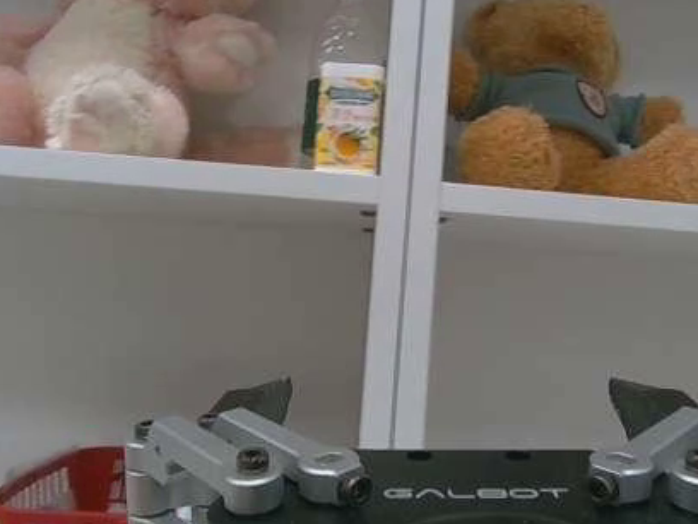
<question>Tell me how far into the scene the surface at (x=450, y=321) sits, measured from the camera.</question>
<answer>63.2cm</answer>
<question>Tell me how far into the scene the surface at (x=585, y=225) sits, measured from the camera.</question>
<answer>41.1cm</answer>
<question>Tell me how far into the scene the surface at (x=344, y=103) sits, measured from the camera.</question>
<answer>43.9cm</answer>
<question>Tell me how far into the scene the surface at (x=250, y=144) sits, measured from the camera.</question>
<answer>58.5cm</answer>
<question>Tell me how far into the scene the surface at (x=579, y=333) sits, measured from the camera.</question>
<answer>62.8cm</answer>
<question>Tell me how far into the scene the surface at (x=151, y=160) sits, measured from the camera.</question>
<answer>40.6cm</answer>
